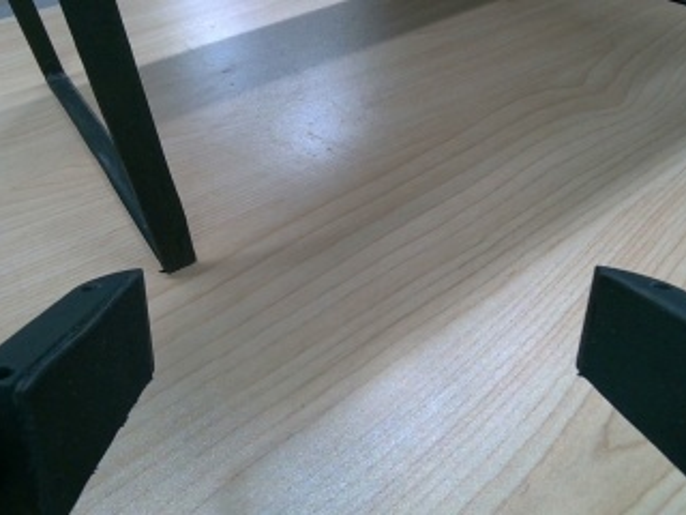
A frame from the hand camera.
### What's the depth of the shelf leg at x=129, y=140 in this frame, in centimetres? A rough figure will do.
11cm

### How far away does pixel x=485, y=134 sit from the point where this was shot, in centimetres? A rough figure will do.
19cm

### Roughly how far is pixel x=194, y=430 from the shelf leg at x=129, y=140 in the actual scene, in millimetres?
70mm

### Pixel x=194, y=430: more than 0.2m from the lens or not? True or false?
false

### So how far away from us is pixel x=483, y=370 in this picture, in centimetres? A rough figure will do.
12cm

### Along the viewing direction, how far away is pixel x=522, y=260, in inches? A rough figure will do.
6in

